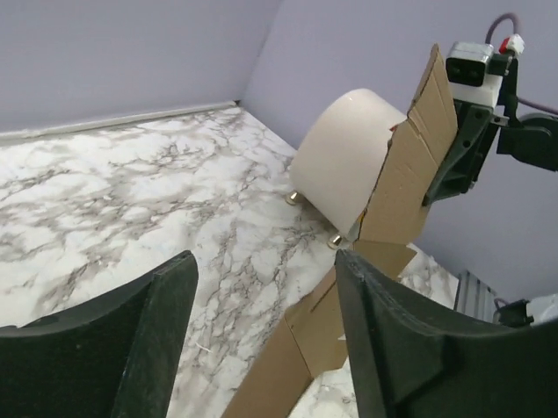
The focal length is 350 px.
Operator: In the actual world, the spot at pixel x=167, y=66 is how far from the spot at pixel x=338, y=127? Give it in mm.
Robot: 371 mm
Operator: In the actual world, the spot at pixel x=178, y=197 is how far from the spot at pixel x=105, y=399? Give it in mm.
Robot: 525 mm
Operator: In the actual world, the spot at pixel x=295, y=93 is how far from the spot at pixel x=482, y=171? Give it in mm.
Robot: 485 mm
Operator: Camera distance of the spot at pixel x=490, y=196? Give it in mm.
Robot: 744 mm
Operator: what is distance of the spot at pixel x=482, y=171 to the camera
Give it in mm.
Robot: 736 mm
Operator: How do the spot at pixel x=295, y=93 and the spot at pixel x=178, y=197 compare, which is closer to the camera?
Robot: The spot at pixel x=178, y=197
